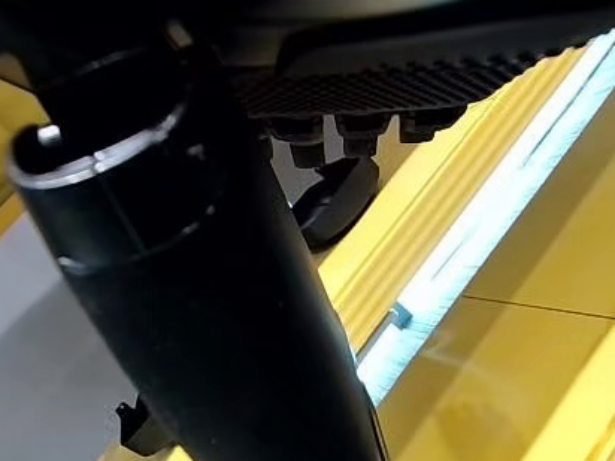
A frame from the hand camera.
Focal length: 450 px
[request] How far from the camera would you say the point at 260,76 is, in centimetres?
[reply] 7 cm.
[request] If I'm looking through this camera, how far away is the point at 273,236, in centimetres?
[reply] 7 cm.
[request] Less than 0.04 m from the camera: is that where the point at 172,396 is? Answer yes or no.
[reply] No.
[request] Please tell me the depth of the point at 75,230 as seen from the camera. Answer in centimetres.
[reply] 6 cm.
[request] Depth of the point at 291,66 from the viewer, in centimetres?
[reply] 6 cm.
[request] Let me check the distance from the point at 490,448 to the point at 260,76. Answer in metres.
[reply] 0.62 m.
